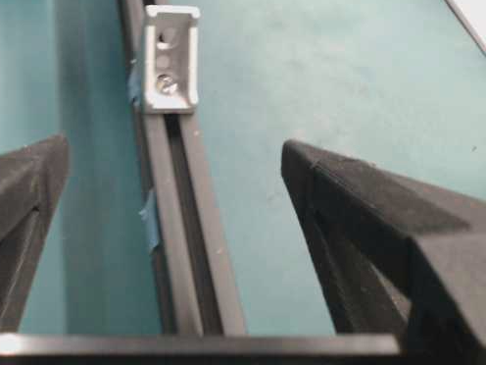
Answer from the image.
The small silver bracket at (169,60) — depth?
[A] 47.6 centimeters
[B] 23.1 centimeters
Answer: [B]
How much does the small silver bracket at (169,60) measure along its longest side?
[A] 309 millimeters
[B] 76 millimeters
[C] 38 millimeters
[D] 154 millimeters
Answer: [C]
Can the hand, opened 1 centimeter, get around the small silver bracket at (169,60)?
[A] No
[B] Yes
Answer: [A]
